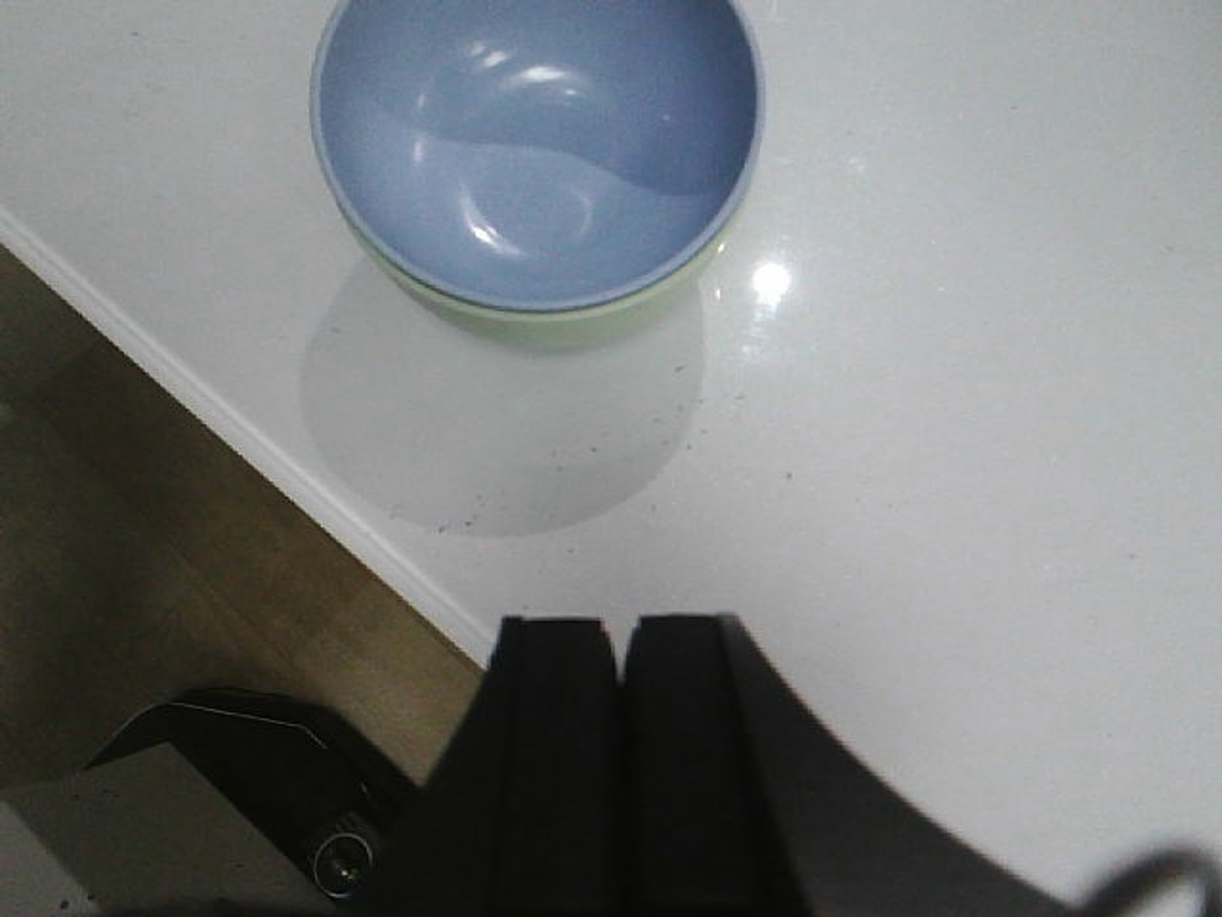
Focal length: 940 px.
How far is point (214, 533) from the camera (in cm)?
109.8
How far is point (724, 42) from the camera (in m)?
0.30
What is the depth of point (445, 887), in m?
0.07
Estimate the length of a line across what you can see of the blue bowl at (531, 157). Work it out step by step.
Real size ≈ 12.9 cm
Edges: (319, 156), (753, 156)
Apparent size = 753 - 319 = 434 px
